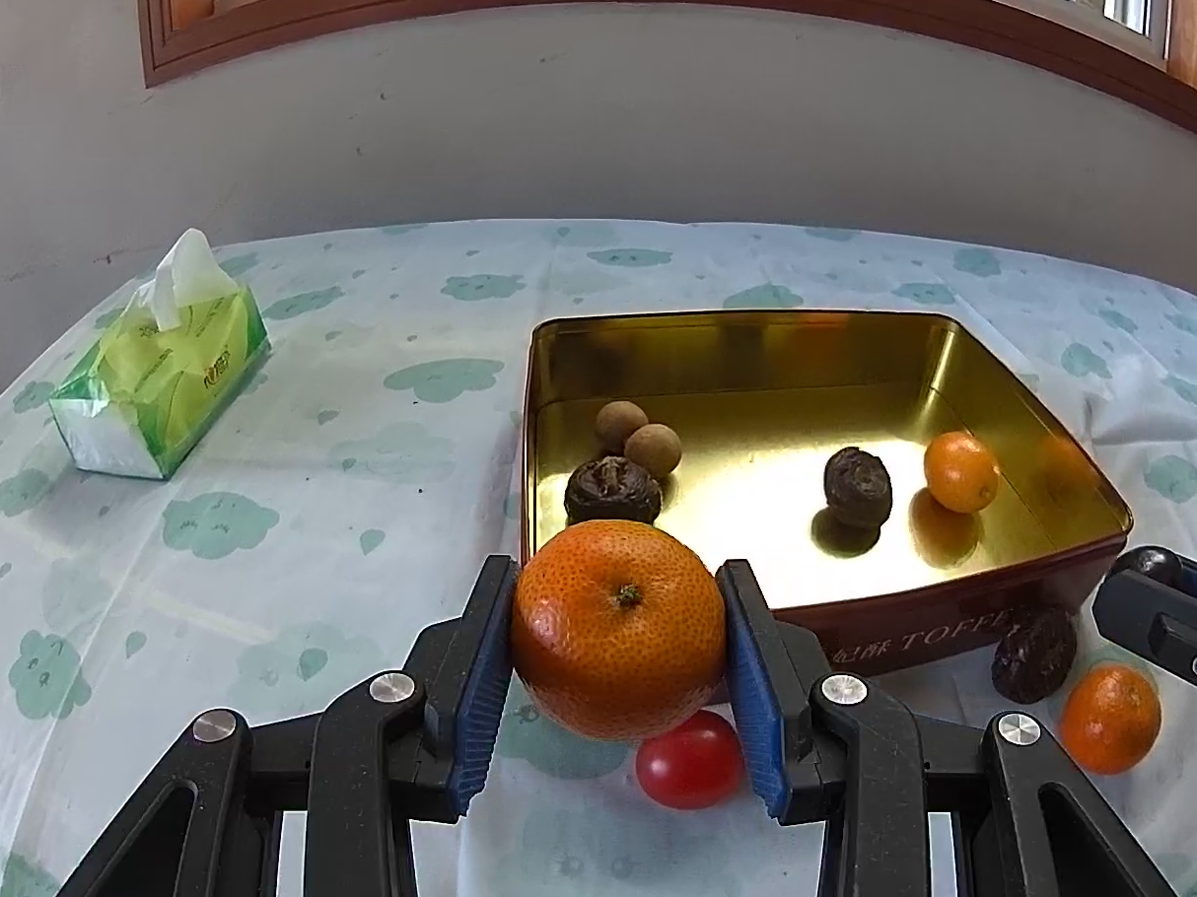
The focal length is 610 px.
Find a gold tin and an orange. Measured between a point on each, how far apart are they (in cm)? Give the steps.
Gold tin: pixel (762, 394), depth ~ 32.7 cm
Orange: pixel (620, 635), depth ~ 9.3 cm
Offset across the image ~ 9.3 cm
Depth offset = 32.7 - 9.3 = 23.4 cm
Total distance = sqrt(offset across the image**2 + depth offset**2) = sqrt(9.3**2 + 23.4**2) = 25.2 cm
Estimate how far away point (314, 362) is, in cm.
35.8
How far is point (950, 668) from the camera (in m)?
0.187
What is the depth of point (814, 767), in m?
0.067
